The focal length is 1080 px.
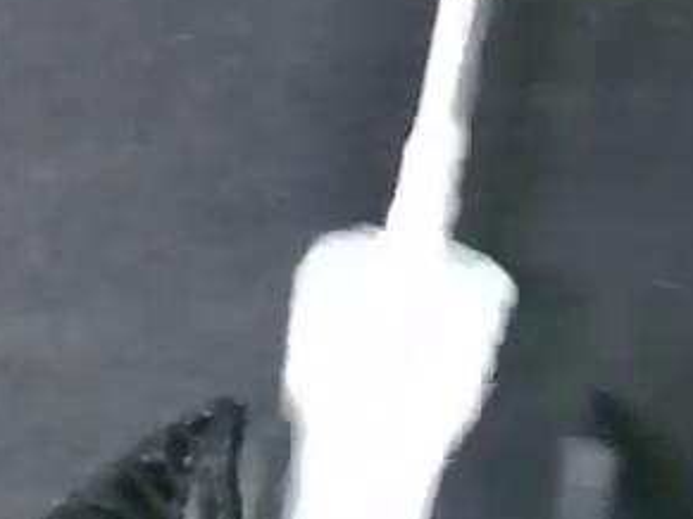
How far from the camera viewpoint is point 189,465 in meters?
0.116

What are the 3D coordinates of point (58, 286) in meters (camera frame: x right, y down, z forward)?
(-0.037, 0.004, 0.138)

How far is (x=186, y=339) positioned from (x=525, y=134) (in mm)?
50

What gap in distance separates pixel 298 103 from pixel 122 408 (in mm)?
49

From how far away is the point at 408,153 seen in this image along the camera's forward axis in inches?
4.95

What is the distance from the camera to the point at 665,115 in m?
0.124

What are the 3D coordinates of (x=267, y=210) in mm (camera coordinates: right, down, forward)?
(-10, -6, 132)

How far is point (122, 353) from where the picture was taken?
14.1 cm

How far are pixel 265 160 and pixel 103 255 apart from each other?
0.025 metres

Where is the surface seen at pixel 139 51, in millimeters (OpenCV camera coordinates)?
(-24, -24, 125)

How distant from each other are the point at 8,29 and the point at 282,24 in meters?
0.032

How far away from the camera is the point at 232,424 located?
0.402 feet

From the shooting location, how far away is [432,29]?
12.2cm

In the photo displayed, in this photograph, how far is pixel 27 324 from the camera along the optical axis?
0.141 meters

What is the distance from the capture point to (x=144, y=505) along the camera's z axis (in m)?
0.110

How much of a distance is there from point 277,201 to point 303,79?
0.050 feet

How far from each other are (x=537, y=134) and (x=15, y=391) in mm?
76

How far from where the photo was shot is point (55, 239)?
0.136 metres
